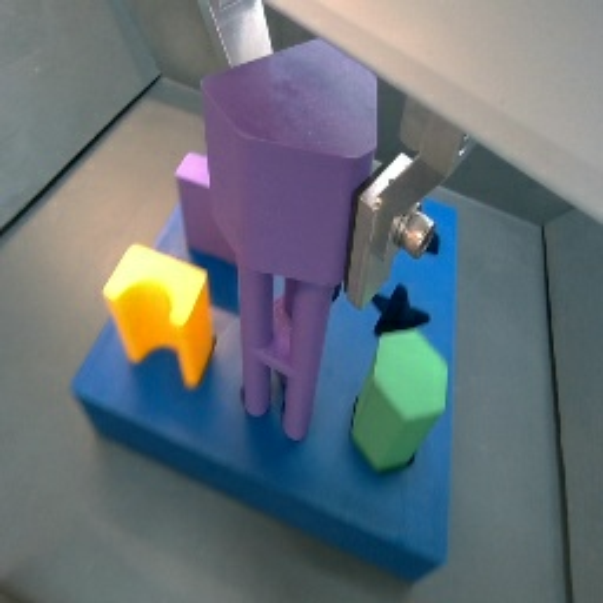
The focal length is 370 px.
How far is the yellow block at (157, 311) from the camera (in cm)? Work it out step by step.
Real size ~ 6.3 cm
Edges: (107, 288), (212, 336)
Apparent size = sqrt((212 - 107)**2 + (336 - 288)**2) = 115 px
Distance = focal length * real size / apparent size = 370 * 6.3 / 115 = 20.3 cm
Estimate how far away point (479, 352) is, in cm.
32.1
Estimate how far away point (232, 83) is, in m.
0.12
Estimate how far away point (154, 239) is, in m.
0.35
